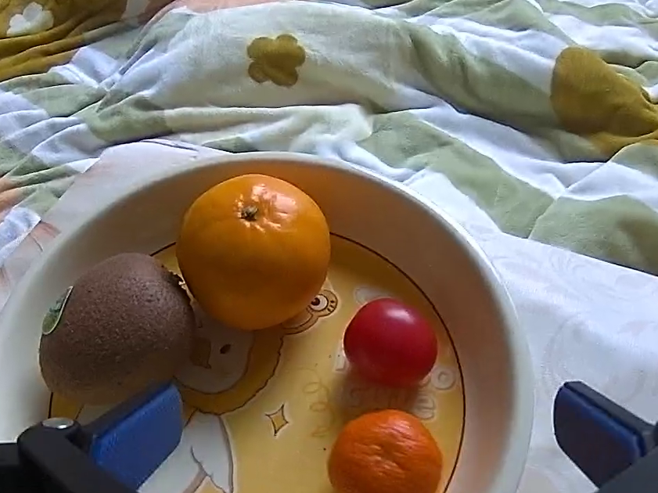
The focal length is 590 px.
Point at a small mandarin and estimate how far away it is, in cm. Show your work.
Position in the image: (386, 463)
Edge pixels: (327, 467), (444, 467)
Span in pixels = 444 − 327 = 117 px
True span ≈ 3.5 cm
Distance from the camera = focal length × true span ÷ span in pixels = 590 × 3.5 ÷ 117 = 17.6 cm
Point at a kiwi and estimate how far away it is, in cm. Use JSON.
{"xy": [118, 324], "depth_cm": 18.2}
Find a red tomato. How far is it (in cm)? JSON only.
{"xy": [392, 342], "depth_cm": 19.3}
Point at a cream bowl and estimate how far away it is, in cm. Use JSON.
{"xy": [505, 316], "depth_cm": 19.1}
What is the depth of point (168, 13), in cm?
66.6
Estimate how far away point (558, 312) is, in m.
0.23
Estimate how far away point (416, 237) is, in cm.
22.5
